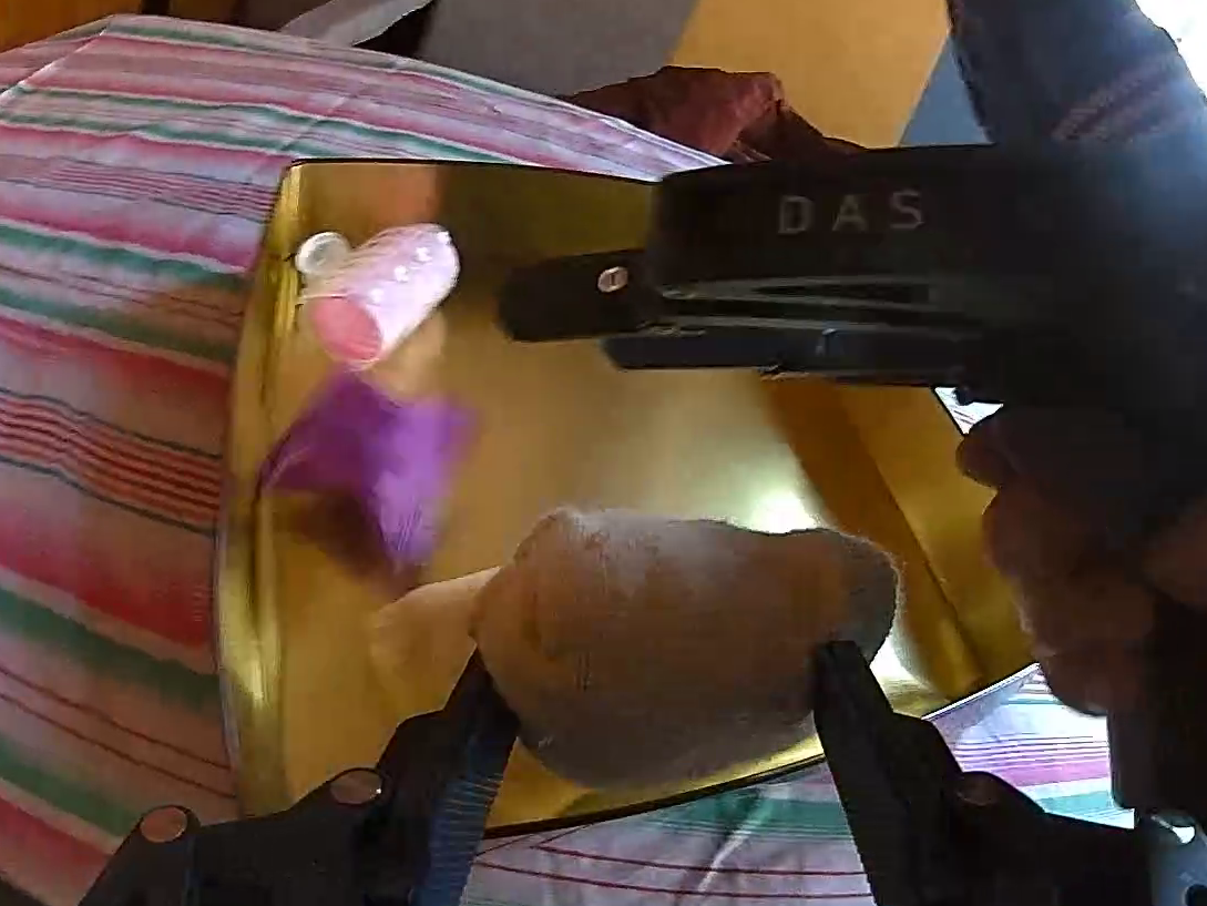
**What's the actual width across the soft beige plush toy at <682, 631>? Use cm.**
5.6 centimeters

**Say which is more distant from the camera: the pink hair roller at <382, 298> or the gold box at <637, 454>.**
The gold box

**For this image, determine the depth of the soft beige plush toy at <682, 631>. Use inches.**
4.1 inches

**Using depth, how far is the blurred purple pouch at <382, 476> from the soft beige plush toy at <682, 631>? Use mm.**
141 millimeters

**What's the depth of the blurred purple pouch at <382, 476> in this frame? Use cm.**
20.8 centimeters

